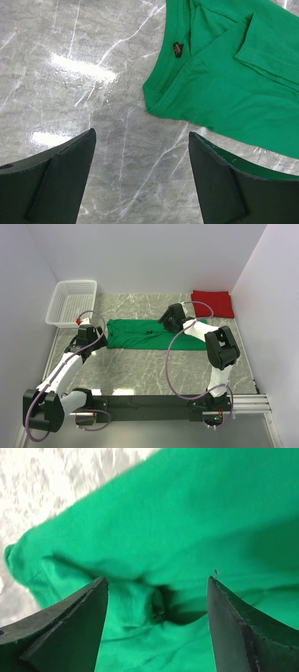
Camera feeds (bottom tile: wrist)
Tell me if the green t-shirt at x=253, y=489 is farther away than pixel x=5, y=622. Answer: no
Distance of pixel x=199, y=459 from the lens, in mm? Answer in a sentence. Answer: The depth of pixel x=199, y=459 is 162 mm.
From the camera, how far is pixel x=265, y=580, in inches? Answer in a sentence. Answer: Relative to the camera, pixel x=265, y=580 sits at a depth of 6.4 in.
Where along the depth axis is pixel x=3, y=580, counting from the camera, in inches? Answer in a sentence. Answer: From the lens, pixel x=3, y=580 is about 19.5 in away.
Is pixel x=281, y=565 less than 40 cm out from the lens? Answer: yes
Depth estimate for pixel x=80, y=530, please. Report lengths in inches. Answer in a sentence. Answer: The camera sees pixel x=80, y=530 at a depth of 10.3 in.
